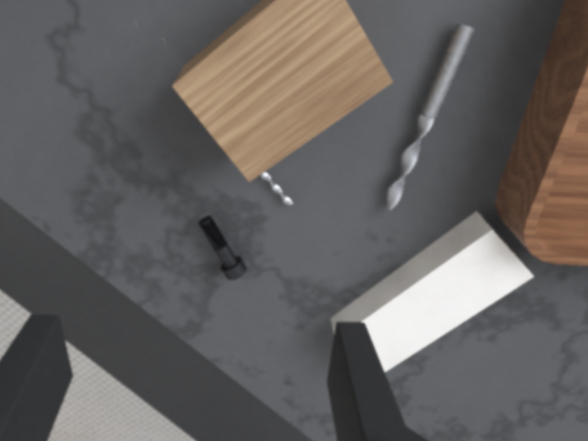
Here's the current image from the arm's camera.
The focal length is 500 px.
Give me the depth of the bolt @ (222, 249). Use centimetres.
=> ~25.5 centimetres.
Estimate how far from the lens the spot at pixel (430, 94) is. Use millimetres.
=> ~231 millimetres.
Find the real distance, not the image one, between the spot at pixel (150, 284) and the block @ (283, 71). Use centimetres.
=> ~14.6 centimetres.
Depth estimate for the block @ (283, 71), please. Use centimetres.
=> ~18.8 centimetres.
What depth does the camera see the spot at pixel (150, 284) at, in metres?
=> ~0.273 metres.
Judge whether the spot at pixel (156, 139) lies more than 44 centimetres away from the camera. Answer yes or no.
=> No.
